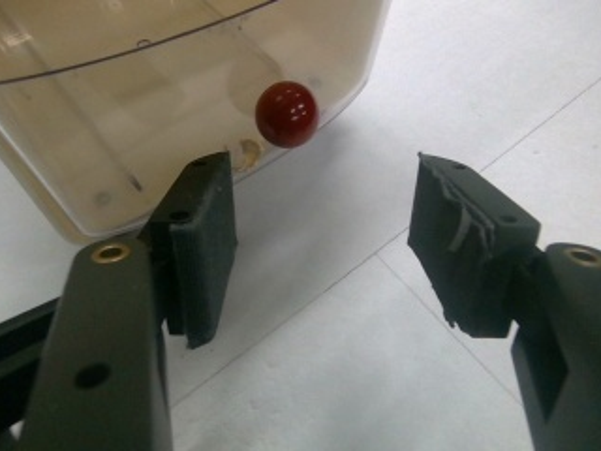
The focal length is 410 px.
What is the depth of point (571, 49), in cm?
22.2
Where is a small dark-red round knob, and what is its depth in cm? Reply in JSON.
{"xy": [286, 111], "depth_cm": 10.5}
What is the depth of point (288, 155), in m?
0.173
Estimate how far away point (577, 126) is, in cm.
19.2
